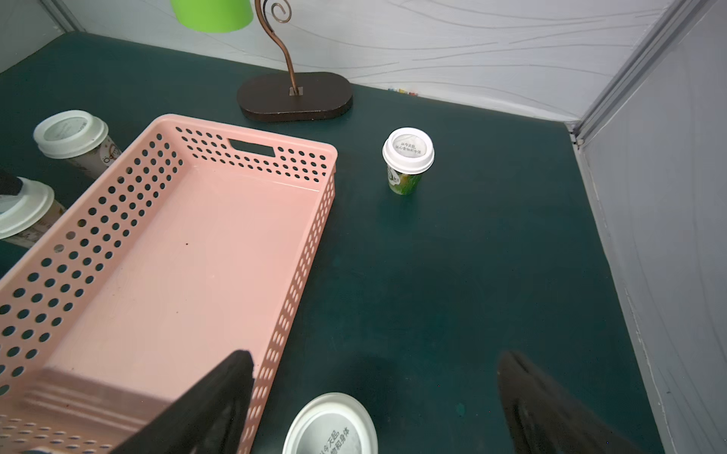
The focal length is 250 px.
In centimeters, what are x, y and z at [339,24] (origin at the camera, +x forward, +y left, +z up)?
(49.2, 6.1, 35.5)

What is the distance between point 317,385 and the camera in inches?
10.79

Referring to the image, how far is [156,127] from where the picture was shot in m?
0.34

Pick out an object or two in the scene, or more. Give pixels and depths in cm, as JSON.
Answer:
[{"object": "yogurt lid", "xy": [408, 151], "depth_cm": 35.8}]

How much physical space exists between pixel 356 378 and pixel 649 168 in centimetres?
51.5

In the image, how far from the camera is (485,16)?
435mm

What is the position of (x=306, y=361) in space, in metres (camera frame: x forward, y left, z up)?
(0.285, 0.072, -0.146)

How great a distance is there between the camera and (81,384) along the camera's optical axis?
26.1 cm

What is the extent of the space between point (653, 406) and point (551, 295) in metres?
0.14

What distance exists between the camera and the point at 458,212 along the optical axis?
404 millimetres

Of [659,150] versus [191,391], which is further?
[659,150]

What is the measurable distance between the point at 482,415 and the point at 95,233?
1.554 ft

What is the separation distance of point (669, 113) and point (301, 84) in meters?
0.61

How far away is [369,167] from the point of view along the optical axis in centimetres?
44.0

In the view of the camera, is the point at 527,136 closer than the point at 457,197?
No

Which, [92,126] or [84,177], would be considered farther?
[84,177]

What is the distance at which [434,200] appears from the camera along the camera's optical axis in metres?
0.41

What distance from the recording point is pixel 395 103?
537 mm
